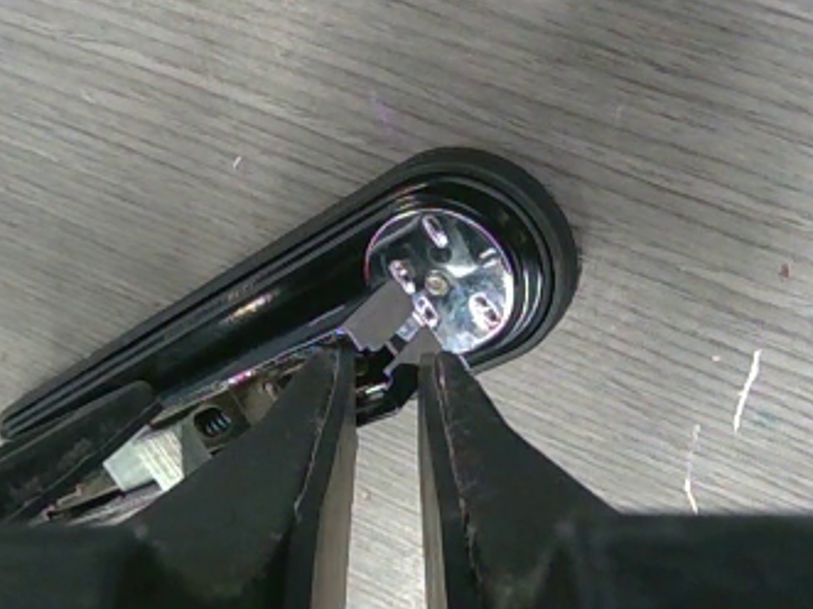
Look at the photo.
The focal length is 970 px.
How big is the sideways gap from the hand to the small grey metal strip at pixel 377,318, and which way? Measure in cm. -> Left 0.2 centimetres
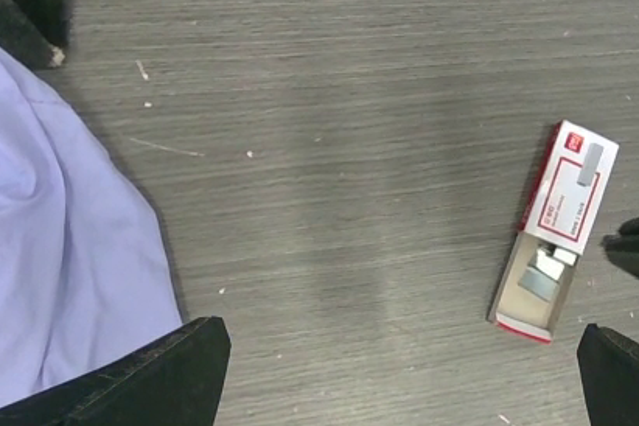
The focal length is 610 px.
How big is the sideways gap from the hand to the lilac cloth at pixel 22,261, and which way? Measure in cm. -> Left 17.1 centimetres
